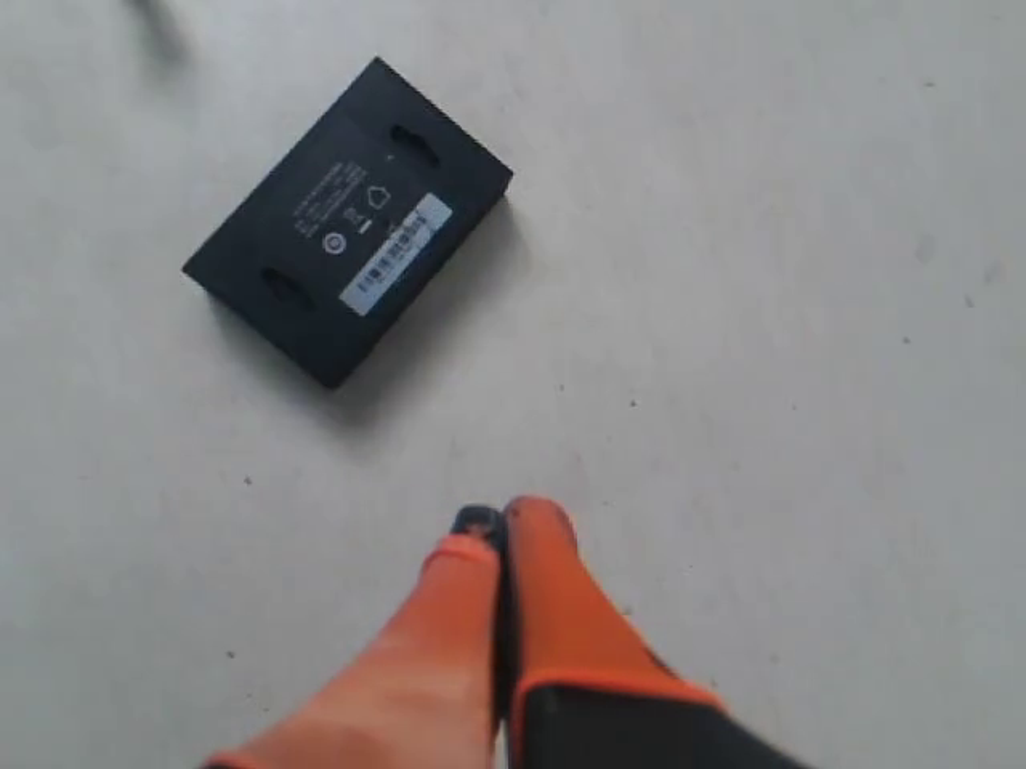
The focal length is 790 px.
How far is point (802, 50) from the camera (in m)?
0.265
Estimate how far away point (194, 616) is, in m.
0.228
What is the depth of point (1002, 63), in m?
0.274
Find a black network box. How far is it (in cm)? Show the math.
Pixel: (372, 201)
Endpoints: (258, 330), (443, 115)
Apparent size = √((443 - 258)² + (330 - 115)²) = 284 px
Physical size ≈ 7.9 cm
Depth = focal length × physical size / apparent size = 790 × 7.9 / 284 = 22.0 cm
